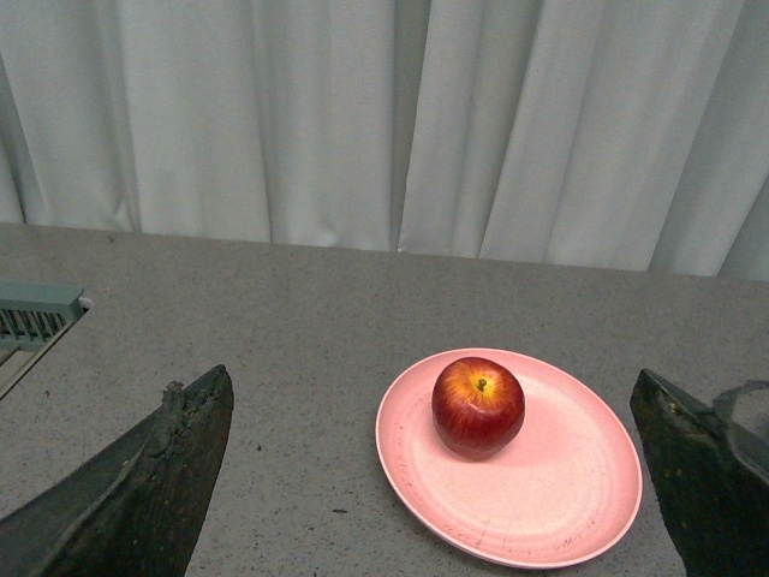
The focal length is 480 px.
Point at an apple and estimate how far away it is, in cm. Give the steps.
Location: (478, 403)
Endpoints: (441, 372), (510, 440)
Apparent size = √((510 - 441)² + (440 - 372)²) = 97 px
True size ≈ 7.9 cm
Distance from the camera = focal length · true size / apparent size = 480 · 7.9 / 97 = 39.1 cm
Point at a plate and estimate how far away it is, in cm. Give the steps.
Location: (554, 499)
Endpoints: (385, 396), (632, 520)
Apparent size = √((632 - 385)² + (520 - 396)²) = 276 px
True size ≈ 22.1 cm
Distance from the camera = focal length · true size / apparent size = 480 · 22.1 / 276 = 38.4 cm
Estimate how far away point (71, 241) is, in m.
0.72
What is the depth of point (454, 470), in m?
0.41
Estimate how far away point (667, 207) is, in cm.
68.8
